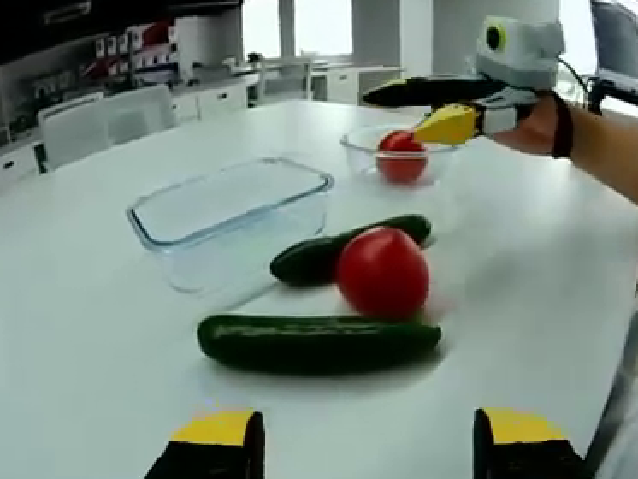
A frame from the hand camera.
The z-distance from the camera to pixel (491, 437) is 3 in.
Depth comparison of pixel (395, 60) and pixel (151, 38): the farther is pixel (151, 38).
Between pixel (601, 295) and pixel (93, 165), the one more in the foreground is pixel (601, 295).
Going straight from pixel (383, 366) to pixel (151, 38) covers 287 in.
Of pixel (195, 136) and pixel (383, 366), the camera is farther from pixel (195, 136).
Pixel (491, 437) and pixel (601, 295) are 10 in apart.
